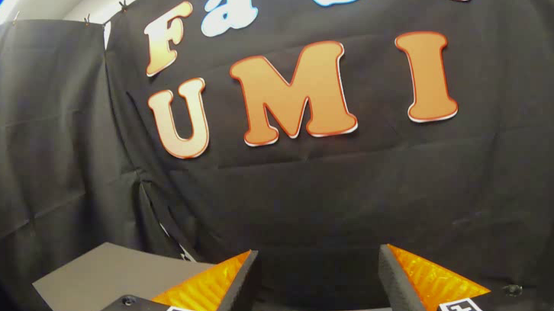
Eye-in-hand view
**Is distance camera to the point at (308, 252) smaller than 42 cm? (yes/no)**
No

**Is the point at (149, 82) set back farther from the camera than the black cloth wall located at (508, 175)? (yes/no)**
Yes

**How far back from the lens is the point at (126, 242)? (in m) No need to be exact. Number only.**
1.02

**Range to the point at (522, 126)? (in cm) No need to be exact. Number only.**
51

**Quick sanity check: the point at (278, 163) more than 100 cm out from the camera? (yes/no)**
No

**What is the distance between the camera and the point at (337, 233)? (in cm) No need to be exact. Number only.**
83

